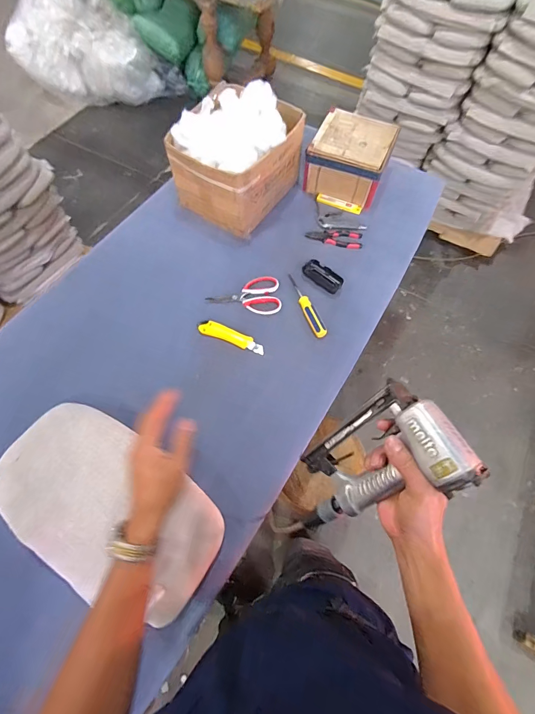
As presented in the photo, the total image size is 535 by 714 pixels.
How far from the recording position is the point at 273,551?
1.24 meters

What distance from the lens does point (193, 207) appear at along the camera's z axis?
97.5 centimetres

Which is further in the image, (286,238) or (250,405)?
(286,238)

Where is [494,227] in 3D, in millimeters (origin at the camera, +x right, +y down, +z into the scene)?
(1195, -682, 1781)

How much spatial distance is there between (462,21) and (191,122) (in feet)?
3.96

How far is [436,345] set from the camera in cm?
163.8

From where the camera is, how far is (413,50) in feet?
4.56

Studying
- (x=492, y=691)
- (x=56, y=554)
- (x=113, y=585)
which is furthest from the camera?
(x=56, y=554)

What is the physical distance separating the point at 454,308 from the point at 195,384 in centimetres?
161.3

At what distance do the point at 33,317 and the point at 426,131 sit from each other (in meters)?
1.81

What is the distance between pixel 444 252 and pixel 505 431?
1073mm

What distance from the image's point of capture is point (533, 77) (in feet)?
4.22

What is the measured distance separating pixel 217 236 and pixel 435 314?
123.1 centimetres

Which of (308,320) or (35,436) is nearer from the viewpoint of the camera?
(35,436)

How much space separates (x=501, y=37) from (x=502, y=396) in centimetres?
140.8

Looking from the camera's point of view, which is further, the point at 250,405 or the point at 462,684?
the point at 250,405

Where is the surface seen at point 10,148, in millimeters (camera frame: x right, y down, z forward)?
(-950, -772, 1248)

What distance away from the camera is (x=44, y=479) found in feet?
2.02

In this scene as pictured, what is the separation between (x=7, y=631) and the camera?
0.62 meters

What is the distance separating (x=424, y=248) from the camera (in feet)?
6.65

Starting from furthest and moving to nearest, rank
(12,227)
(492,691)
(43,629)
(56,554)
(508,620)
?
(12,227), (508,620), (43,629), (56,554), (492,691)

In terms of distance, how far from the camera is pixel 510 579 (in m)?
1.23

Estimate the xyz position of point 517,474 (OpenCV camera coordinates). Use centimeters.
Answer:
(103.6, 48.8, 139.9)
